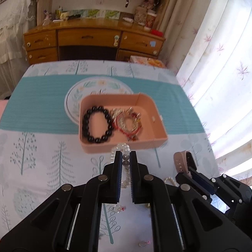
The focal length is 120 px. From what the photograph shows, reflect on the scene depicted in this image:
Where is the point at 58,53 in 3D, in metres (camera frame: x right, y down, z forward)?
(-0.560, -0.593, 0.729)

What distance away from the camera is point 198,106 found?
0.516 metres

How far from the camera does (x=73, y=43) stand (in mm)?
692

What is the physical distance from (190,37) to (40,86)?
2.841 feet

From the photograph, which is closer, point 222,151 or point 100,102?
point 100,102

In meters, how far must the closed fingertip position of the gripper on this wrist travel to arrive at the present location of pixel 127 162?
0.014

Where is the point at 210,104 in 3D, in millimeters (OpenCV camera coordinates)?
(386, -94, 436)

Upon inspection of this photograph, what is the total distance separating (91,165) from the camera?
0.728ft

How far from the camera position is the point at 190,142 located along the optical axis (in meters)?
0.303

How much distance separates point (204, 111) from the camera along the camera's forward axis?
480mm

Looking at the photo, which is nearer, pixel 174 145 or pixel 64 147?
pixel 64 147

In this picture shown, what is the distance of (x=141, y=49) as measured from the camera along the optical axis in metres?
0.808

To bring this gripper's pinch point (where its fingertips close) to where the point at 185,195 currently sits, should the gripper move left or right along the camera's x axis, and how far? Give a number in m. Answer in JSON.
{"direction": "right", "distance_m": 0.039}

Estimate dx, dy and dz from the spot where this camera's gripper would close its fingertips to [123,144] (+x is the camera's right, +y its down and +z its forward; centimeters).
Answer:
(-0.3, -0.8, 0.8)

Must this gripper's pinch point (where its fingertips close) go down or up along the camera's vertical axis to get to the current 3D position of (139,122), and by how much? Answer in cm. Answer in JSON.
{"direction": "up", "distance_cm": 3.7}

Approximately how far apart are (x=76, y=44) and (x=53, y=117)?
0.787 metres

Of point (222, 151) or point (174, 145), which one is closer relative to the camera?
point (174, 145)

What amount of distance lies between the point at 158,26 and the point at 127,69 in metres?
0.859

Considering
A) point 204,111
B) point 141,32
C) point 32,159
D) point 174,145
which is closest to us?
point 32,159

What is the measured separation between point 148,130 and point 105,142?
11.0cm

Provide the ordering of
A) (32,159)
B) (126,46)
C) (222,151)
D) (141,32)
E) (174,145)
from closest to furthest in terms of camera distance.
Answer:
(32,159) < (174,145) < (222,151) < (141,32) < (126,46)

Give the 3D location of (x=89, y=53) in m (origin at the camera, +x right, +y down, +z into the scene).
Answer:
(-0.298, -0.580, 0.802)

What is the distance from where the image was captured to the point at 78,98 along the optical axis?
1.001ft

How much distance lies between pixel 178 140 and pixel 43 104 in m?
0.385

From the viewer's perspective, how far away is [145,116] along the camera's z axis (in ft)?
1.037

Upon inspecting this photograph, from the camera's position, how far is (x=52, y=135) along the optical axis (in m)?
0.235

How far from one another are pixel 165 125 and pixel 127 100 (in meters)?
0.125
